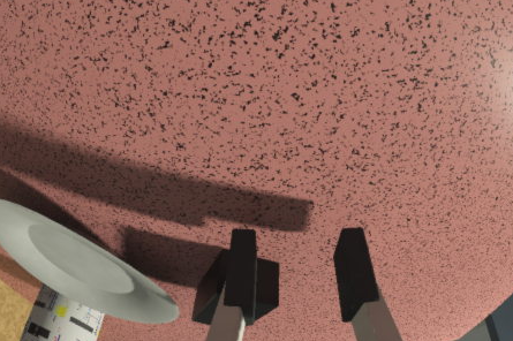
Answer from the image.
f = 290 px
Are my fingertips within 94 mm of point x=371, y=98? (yes/no)
yes
Are my fingertips within 70 mm of the plate at pixel x=77, y=265? (yes/no)
no
Are my fingertips within 100 mm of the block at pixel x=217, y=283? (yes/no)
yes
